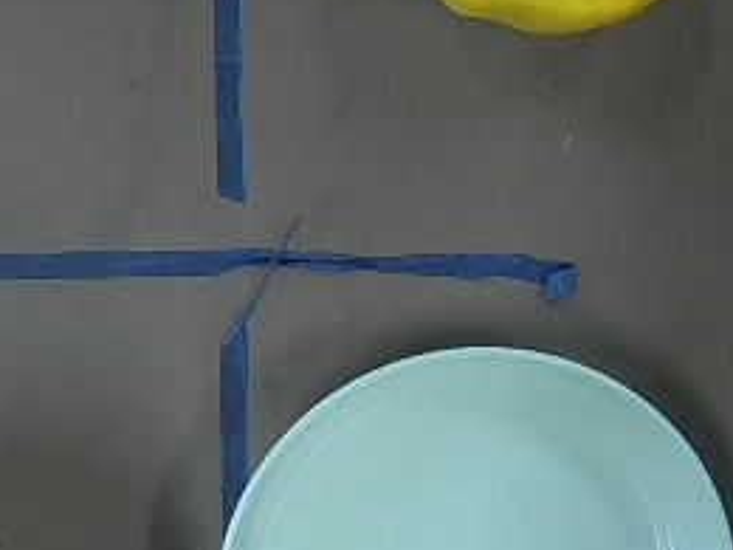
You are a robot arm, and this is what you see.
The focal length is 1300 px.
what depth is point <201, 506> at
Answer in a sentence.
Point <201, 506> has a depth from the camera of 19.9 inches.
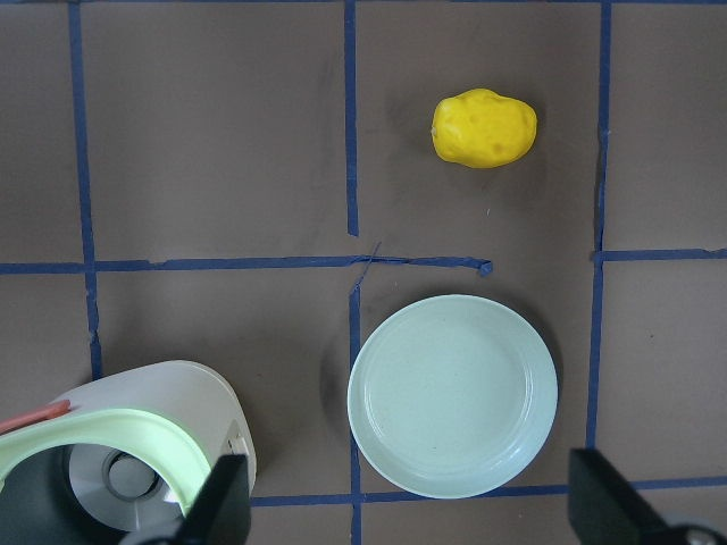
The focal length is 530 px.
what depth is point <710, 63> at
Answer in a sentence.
Point <710, 63> has a depth from the camera of 19.4 inches.
